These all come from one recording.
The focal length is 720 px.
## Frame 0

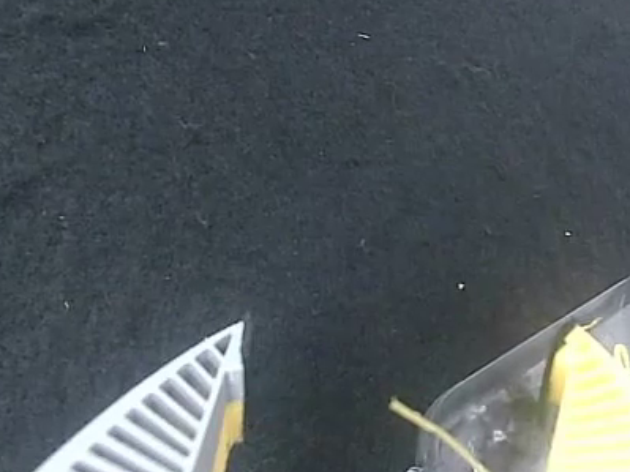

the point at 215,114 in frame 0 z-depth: 21.9 cm
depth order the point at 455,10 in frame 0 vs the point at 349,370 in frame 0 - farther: the point at 455,10 in frame 0
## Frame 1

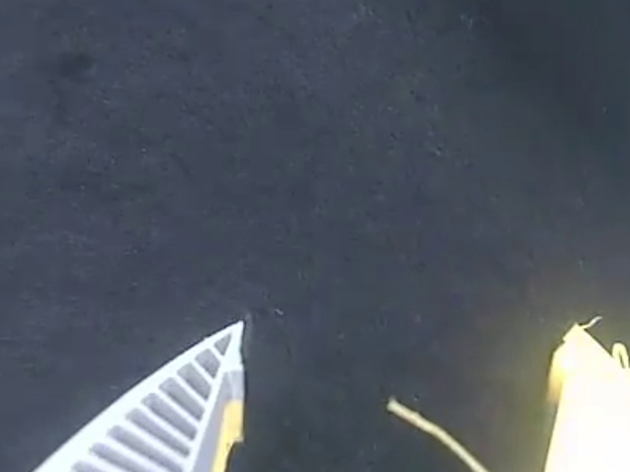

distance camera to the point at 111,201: 18.6 cm
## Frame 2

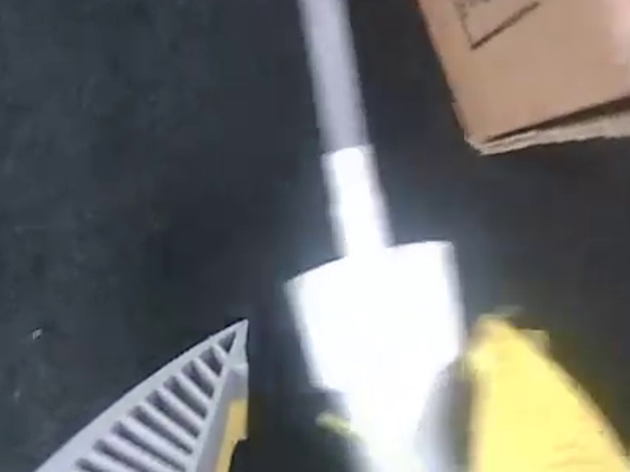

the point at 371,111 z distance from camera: 13.7 cm
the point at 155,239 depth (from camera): 13.4 cm
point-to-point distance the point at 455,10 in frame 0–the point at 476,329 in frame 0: 12.2 cm
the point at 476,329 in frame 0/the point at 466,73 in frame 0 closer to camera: the point at 476,329 in frame 0
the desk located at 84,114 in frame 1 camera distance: 19.0 cm
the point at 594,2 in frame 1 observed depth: 31.3 cm
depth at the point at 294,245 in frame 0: 20.7 cm
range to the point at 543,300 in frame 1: 24.2 cm
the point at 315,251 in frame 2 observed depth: 13.6 cm
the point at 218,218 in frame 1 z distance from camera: 19.8 cm
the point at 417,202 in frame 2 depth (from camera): 13.7 cm
